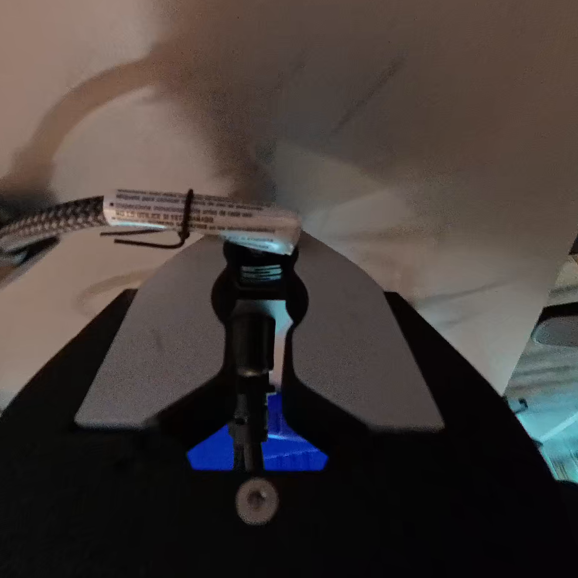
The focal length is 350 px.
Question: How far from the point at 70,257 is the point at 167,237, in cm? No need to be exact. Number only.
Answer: 6

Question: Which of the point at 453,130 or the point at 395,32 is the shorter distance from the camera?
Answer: point at 395,32

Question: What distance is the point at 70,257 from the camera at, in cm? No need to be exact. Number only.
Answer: 18

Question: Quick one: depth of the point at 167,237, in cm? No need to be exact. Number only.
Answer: 17

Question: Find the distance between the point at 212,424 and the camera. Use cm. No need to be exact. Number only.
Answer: 7

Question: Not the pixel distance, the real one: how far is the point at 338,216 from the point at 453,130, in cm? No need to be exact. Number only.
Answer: 6

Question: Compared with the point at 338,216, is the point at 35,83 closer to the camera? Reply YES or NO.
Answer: YES

